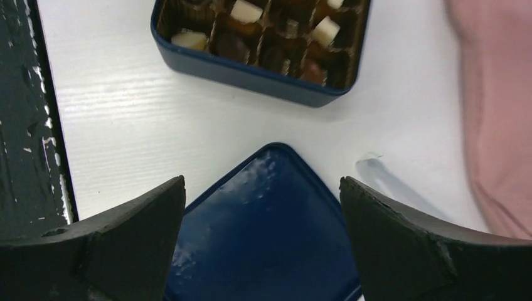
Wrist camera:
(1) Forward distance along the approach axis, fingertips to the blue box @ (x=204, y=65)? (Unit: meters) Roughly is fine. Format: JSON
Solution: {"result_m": 0.13}
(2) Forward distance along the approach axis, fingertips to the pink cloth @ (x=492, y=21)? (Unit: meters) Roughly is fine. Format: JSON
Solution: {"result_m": 0.25}
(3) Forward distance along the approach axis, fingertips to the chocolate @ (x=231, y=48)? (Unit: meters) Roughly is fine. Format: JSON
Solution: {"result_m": 0.16}
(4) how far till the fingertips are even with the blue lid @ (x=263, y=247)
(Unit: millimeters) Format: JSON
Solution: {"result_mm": 16}
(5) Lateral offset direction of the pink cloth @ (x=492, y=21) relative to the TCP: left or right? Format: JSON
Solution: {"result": "right"}
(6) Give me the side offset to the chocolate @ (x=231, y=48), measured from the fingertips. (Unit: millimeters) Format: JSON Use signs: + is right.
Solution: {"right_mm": -30}
